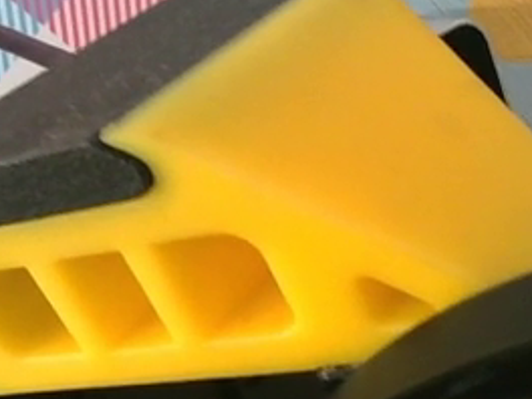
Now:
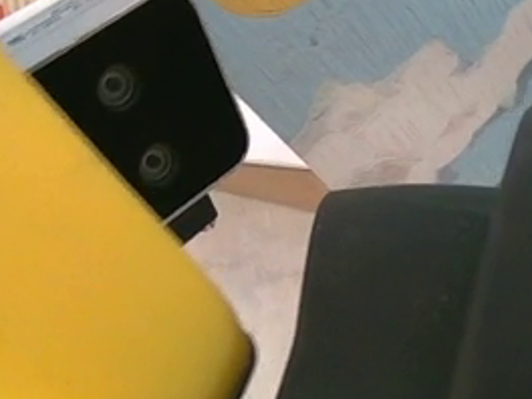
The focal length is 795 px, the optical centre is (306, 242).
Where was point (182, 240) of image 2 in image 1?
hidden
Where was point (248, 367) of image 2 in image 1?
moved
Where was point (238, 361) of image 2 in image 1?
moved
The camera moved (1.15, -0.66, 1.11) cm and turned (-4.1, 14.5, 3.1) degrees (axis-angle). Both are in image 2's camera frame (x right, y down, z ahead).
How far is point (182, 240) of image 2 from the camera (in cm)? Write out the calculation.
Match in image 1: hidden, so can't triangulate
Depth ≈ 17.1 cm
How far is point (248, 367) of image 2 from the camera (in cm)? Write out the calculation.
Match in image 1: it moved, so can't triangulate
Depth ≈ 6.2 cm
